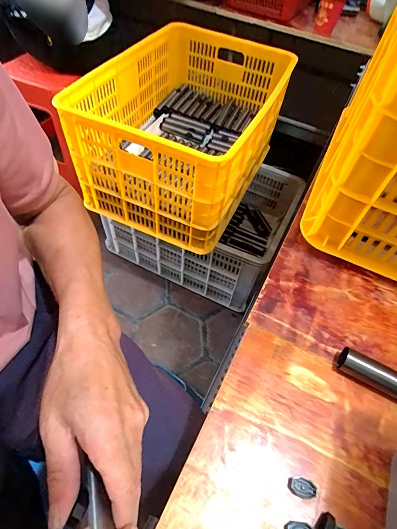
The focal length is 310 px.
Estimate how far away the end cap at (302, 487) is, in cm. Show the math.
Edge pixels: (287, 481), (316, 494)
Actual size ≈ 2.8 cm
Size in pixels = √((316 − 287)² + (494 − 481)²) = 32 px
Depth = focal length × actual size ÷ size in pixels = 310 × 2.8 ÷ 32 = 27.1 cm
